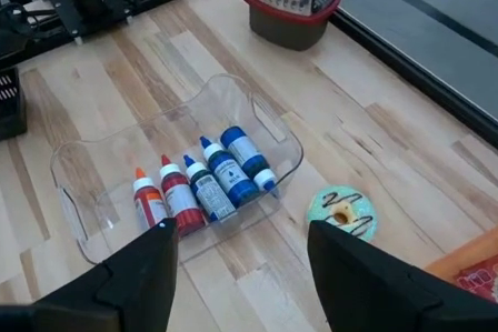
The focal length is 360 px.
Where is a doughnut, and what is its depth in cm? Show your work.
Pixel: (341, 208)
Edge pixels: (313, 198), (376, 220)
Size in pixels = √((376 - 313)² + (220 - 198)²) = 67 px
Physical size ≈ 7.7 cm
Distance = focal length · physical size / size in pixels = 360 · 7.7 / 67 = 41.4 cm
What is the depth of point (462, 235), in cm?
43.9
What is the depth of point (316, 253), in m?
0.099
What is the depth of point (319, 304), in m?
0.409
